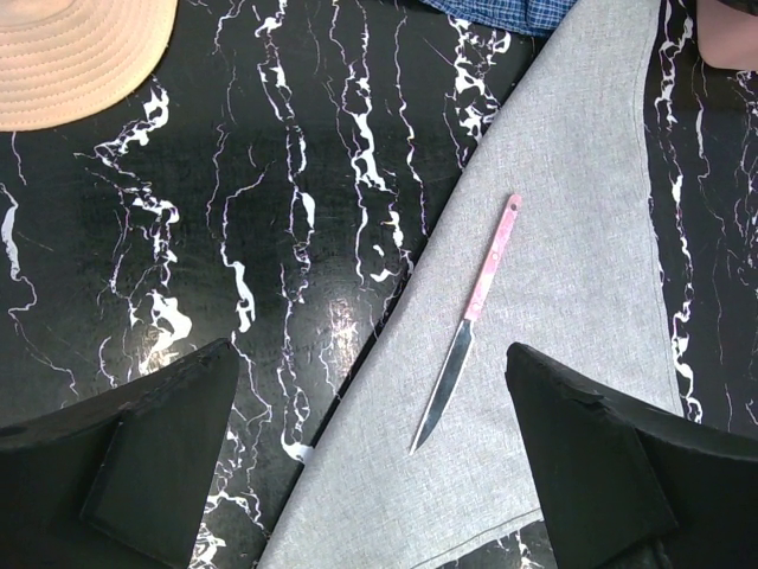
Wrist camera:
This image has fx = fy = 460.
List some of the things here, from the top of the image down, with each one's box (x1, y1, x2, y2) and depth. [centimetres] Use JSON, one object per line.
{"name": "gray cloth", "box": [261, 0, 681, 569], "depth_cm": 42.6}
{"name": "beige straw hat", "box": [0, 0, 176, 132], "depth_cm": 28.4}
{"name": "pink object", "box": [696, 0, 758, 71], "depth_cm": 43.4}
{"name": "pink object", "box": [464, 194, 522, 322], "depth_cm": 39.7}
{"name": "pink handled knife", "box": [410, 194, 521, 454], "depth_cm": 39.0}

